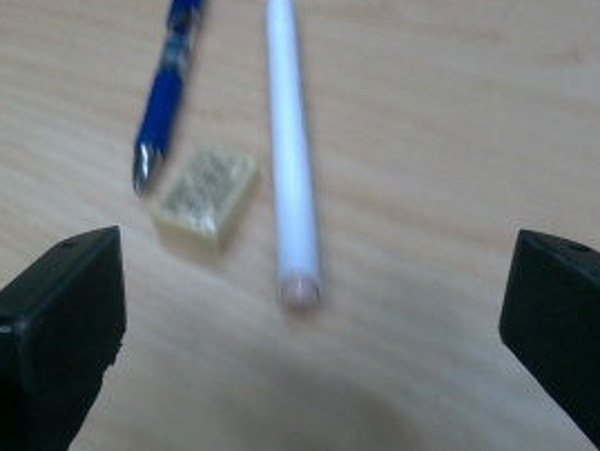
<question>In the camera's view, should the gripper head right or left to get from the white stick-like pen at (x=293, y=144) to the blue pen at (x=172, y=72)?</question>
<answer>left</answer>
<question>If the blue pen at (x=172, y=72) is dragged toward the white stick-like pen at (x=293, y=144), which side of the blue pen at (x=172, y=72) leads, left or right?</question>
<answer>right</answer>
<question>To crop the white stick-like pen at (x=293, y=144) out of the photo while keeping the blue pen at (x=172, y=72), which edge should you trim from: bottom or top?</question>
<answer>bottom</answer>
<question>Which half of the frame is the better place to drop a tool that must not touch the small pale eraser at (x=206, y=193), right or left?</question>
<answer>right</answer>
